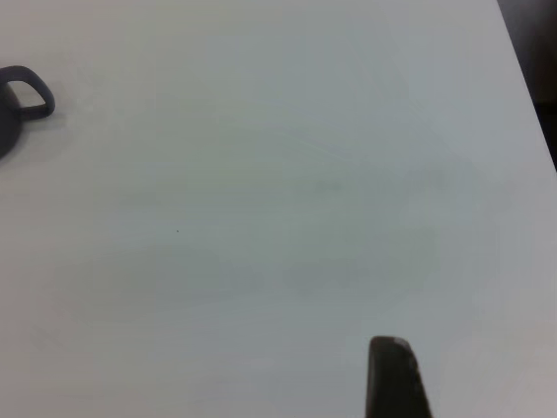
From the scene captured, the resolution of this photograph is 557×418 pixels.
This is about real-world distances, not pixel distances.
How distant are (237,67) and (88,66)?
0.504ft

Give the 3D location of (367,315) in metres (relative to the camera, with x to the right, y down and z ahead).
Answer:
(0.072, 0.086, 0.486)

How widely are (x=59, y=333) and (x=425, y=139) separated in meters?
0.365

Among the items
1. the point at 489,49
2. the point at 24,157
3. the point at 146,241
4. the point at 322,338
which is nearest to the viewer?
the point at 322,338

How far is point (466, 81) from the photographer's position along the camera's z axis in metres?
0.604

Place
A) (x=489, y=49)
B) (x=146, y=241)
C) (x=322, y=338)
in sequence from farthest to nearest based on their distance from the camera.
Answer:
(x=489, y=49)
(x=146, y=241)
(x=322, y=338)

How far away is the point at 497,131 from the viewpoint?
1.879ft

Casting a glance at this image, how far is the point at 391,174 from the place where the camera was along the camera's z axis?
0.552 metres

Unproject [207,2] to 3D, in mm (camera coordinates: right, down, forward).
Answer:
(-78, -227, 666)

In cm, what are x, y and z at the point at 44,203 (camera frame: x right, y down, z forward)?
(-21.0, -0.5, 54.5)

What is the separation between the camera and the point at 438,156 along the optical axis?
560 mm

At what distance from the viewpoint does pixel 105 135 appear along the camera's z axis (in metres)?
0.580

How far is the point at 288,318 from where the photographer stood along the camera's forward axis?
1.595ft

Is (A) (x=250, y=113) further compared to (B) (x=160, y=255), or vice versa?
(A) (x=250, y=113)

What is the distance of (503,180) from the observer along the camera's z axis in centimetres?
54.6

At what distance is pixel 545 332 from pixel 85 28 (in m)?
0.538

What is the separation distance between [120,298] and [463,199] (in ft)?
1.014

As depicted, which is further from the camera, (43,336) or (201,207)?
(201,207)

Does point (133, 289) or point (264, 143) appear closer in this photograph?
point (133, 289)

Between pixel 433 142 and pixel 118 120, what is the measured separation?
0.997ft

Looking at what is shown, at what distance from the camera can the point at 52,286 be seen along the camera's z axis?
50.4cm

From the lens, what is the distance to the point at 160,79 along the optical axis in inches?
24.15

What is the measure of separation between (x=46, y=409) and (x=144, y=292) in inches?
4.44
